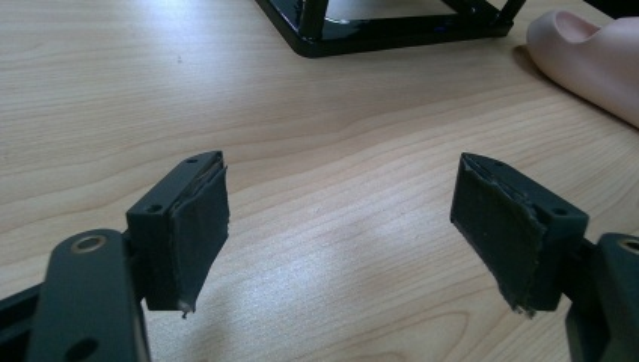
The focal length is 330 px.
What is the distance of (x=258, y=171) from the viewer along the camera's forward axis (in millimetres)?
173

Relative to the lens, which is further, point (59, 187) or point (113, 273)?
point (59, 187)

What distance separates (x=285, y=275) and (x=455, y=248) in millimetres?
91

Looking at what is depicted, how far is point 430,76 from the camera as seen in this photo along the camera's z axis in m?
0.27

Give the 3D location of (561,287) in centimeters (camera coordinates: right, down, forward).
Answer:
(5.7, 2.5, 7.6)

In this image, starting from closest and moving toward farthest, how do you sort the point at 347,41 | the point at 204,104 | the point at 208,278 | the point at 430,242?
the point at 208,278, the point at 430,242, the point at 204,104, the point at 347,41

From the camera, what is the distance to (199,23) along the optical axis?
0.795ft

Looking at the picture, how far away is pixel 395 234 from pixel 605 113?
0.28 metres

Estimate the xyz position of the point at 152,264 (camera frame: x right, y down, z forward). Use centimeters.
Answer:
(-3.7, 1.9, 7.3)

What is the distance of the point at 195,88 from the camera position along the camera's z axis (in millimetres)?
200

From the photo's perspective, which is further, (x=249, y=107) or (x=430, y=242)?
(x=249, y=107)

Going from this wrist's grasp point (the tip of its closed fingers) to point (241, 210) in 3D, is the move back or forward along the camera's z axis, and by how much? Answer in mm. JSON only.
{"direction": "forward", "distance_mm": 49}

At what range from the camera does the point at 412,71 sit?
0.27m

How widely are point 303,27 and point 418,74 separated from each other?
100 millimetres

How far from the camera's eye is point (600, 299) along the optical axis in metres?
0.06

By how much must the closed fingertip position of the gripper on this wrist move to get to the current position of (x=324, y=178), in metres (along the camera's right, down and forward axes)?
(-0.002, 0.003, 0.072)

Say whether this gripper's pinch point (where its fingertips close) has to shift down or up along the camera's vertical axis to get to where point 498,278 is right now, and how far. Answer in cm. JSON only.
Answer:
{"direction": "down", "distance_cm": 3.1}

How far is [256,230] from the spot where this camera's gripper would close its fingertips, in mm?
63

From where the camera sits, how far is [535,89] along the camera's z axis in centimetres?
29.9

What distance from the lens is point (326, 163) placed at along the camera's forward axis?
187mm

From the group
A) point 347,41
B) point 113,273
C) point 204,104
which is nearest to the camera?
point 113,273

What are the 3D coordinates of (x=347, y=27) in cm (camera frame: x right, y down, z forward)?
(2.2, -12.4, 26.4)

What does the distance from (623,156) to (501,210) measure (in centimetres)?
27.0

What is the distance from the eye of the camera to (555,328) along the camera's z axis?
0.15 metres

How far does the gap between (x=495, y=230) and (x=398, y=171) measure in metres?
0.11

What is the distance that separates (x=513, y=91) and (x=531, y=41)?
0.07 m

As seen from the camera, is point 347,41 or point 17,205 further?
point 347,41
